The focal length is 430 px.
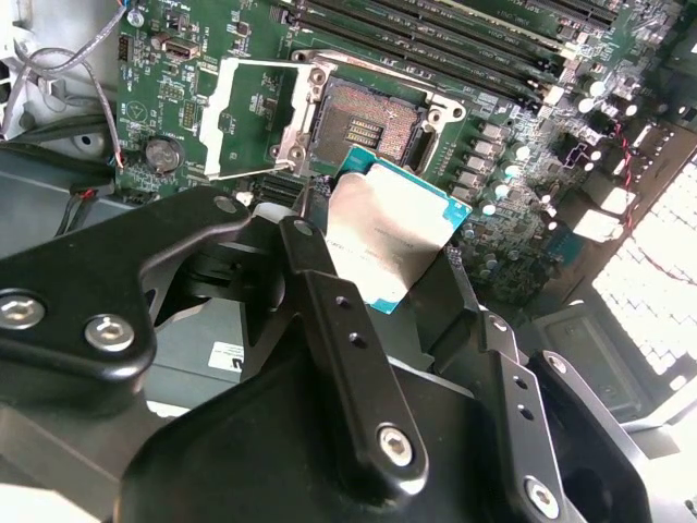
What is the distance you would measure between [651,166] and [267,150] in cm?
22.7

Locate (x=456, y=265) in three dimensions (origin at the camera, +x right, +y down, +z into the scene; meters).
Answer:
(0.037, 0.002, 0.145)

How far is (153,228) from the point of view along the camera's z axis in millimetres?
86

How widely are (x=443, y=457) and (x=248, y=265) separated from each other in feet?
0.199

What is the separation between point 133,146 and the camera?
0.265 meters

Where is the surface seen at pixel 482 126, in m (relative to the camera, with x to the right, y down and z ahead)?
(0.079, -0.077, 0.252)

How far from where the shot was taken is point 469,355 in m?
0.112

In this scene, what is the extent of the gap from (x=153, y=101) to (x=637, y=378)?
305 millimetres

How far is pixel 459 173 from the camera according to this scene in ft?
0.879

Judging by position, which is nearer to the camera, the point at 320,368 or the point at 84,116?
the point at 320,368

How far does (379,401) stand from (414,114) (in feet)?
0.692

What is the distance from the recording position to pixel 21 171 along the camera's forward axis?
27.5cm

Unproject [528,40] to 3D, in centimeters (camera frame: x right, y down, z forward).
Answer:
(9.5, -11.4, 22.3)

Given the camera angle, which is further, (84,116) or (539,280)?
(539,280)

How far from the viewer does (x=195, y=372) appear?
199 mm

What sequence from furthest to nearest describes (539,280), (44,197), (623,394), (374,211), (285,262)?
(539,280)
(44,197)
(623,394)
(374,211)
(285,262)

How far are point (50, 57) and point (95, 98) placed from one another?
0.030 m

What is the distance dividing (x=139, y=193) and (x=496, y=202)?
23.4 cm

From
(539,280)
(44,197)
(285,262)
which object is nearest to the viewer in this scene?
(285,262)

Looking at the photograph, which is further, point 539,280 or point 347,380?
point 539,280

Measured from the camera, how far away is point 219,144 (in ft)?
0.691

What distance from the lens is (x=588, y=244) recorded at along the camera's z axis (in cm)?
28.1

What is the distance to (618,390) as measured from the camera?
0.215 meters
